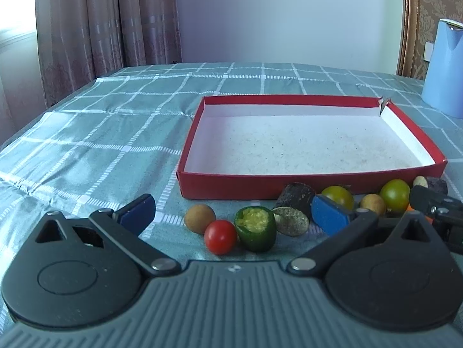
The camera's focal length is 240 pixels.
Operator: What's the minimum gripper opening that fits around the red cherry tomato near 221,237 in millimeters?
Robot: About 25 mm.
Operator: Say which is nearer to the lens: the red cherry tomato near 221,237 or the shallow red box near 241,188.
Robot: The red cherry tomato.
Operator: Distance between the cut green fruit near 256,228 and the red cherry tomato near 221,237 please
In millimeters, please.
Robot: About 27 mm.
